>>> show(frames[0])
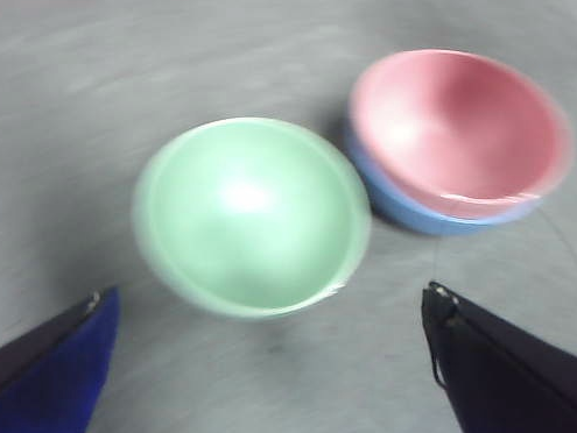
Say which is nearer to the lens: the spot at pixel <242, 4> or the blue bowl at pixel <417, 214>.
the blue bowl at pixel <417, 214>
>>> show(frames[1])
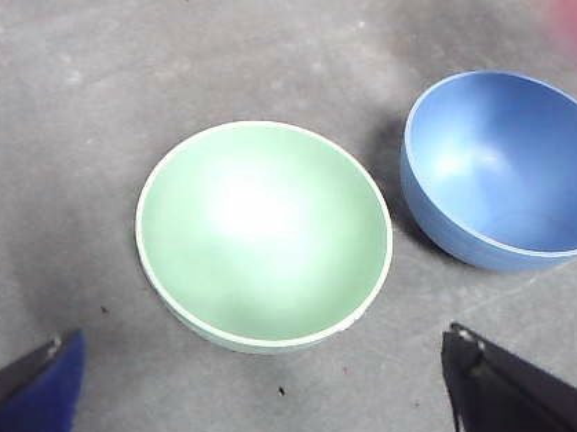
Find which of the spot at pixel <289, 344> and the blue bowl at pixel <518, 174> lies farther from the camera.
the blue bowl at pixel <518, 174>
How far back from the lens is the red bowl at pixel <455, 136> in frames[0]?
0.473 meters
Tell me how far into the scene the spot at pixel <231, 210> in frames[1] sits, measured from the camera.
0.432 meters
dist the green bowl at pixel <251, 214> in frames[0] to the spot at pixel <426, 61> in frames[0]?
0.191 meters
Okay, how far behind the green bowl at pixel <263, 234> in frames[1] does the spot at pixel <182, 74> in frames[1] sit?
0.083 meters
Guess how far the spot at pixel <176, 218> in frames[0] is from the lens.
0.391 meters
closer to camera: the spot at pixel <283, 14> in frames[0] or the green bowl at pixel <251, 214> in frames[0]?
the green bowl at pixel <251, 214> in frames[0]
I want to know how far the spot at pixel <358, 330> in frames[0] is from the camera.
0.403 meters
